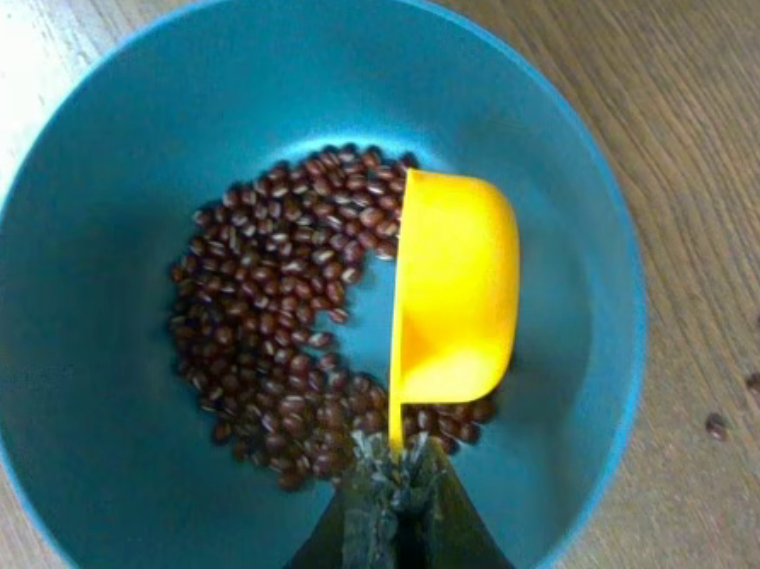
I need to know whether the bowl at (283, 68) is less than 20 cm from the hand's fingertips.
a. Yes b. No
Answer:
a. Yes
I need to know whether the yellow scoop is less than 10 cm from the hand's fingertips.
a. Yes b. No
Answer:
a. Yes
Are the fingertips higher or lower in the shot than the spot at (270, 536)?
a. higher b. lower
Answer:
a. higher
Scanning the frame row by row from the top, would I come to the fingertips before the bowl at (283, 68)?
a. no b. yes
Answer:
a. no
